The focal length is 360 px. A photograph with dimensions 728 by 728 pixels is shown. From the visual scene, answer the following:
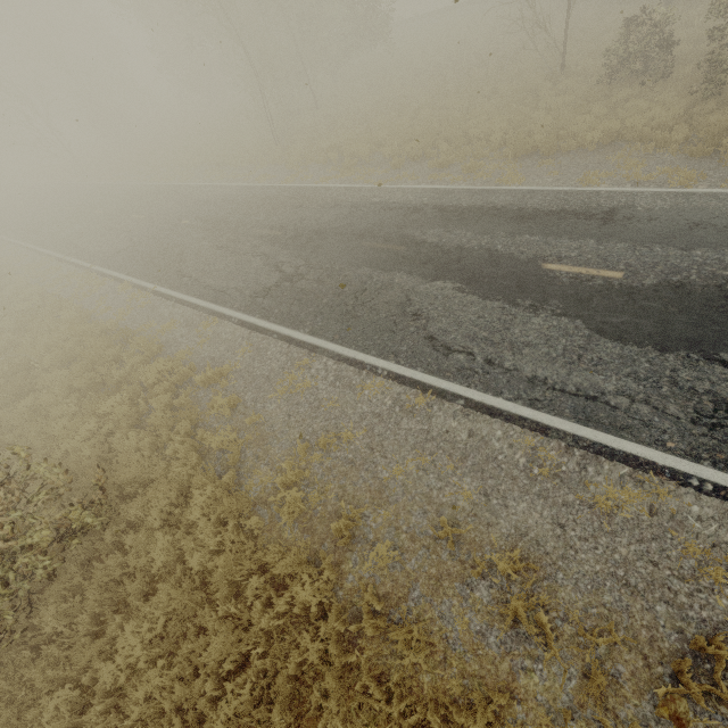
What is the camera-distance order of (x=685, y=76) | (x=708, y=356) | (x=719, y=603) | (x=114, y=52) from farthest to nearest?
(x=114, y=52) → (x=685, y=76) → (x=708, y=356) → (x=719, y=603)

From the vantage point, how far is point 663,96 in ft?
38.6

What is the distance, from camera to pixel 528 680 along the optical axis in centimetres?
400

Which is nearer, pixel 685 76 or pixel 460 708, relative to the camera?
pixel 460 708

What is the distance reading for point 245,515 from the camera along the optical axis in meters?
6.01

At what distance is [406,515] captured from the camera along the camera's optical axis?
5492 mm

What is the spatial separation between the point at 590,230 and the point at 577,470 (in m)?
5.88

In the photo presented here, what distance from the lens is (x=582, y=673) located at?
3.92 metres

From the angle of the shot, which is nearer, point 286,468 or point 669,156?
point 286,468

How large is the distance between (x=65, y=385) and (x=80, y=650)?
6893 mm

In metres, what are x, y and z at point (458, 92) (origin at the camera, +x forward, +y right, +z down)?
(18.16, 4.74, -13.53)

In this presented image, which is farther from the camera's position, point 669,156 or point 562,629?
point 669,156

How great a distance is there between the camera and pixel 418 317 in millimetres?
7949

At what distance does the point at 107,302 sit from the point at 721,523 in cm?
1689

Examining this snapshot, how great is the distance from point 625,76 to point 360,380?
15152 millimetres

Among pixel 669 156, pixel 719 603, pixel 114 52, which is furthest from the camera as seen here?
pixel 114 52

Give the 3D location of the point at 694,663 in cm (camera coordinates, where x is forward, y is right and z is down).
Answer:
(375, 340, 309)

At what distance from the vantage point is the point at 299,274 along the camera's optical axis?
1044cm

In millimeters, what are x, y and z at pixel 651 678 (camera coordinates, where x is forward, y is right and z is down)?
(3764, 2970, 3252)

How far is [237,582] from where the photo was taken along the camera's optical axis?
18.5ft

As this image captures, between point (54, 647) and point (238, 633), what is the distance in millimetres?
3191
